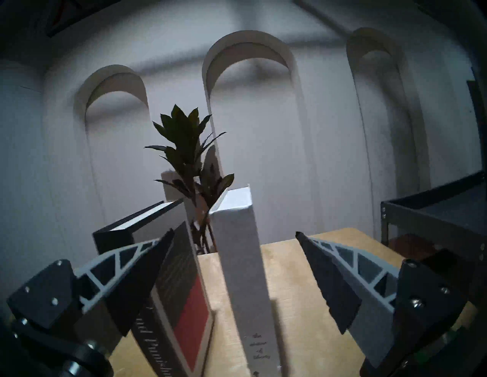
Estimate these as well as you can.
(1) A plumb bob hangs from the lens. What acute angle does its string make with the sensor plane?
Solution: 8 deg.
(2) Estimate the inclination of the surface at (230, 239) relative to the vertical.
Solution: 1 deg.
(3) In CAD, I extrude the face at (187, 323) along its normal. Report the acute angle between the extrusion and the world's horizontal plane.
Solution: 0 deg.
